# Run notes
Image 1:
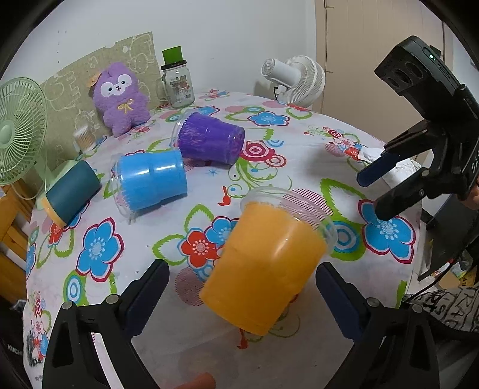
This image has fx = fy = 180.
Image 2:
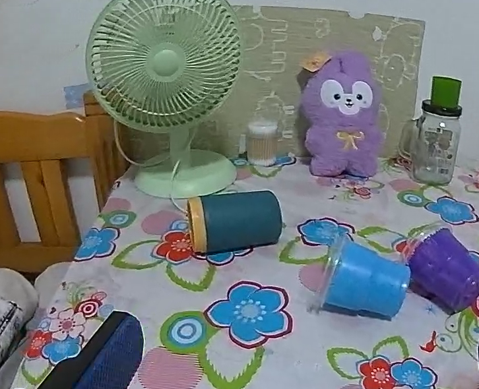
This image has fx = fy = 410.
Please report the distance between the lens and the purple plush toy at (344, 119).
Approximately 66 cm.
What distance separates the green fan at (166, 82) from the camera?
Approximately 51 cm.
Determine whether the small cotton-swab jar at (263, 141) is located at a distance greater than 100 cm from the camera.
No.
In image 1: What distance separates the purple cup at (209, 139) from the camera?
Approximately 21 cm.
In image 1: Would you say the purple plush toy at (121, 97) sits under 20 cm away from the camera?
No.
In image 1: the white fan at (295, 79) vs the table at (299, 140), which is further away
The white fan.
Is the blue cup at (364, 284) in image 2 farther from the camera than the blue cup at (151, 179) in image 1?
Yes.
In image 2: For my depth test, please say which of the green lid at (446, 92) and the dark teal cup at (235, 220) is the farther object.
The green lid.
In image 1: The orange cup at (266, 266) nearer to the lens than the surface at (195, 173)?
Yes.
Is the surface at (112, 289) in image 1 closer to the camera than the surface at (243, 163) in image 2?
Yes.
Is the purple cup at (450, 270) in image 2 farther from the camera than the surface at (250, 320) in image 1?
Yes.
